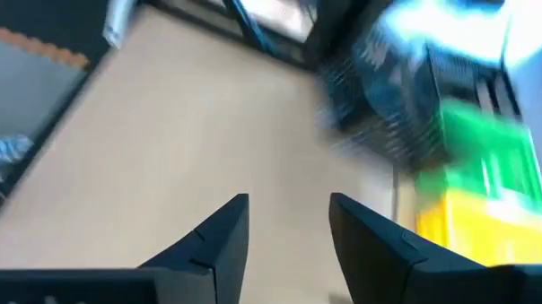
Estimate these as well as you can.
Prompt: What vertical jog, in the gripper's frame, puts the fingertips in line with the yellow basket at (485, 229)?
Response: 138 mm down.

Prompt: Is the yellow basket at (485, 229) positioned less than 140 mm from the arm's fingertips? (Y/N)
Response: N.

